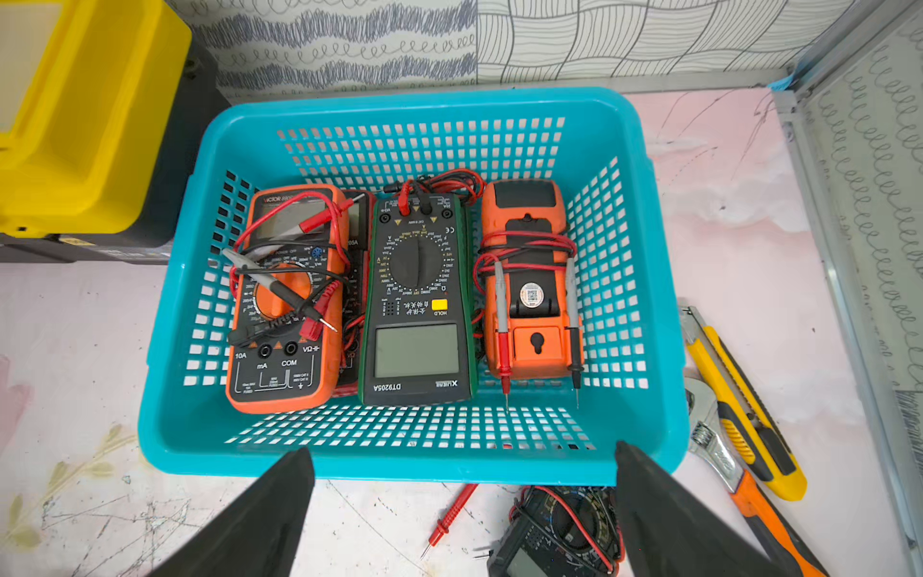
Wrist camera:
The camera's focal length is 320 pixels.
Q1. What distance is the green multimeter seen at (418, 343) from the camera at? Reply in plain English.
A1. The camera depth at the green multimeter seen at (418, 343) is 0.245 m.

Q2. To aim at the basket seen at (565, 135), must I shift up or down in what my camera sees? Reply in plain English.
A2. In the wrist camera image, pointing straight at the basket seen at (565, 135) requires the gripper to move up.

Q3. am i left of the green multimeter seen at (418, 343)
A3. Nope

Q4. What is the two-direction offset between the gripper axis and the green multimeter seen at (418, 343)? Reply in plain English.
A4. The alignment correction needed for the green multimeter seen at (418, 343) in the tool frame is 0.031 m left and 0.059 m down.

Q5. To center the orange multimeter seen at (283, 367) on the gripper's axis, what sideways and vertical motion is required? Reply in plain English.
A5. Aligning the claw with the orange multimeter seen at (283, 367) in the gripper's frame takes 0.126 m left and 0.065 m down.

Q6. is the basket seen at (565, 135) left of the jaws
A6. Nope

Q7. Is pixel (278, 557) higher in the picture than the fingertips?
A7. Nope.

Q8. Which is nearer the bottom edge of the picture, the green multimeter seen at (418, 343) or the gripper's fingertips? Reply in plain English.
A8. The gripper's fingertips are closer to the bottom edge than the green multimeter seen at (418, 343).

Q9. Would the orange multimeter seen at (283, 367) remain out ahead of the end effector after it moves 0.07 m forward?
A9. Yep

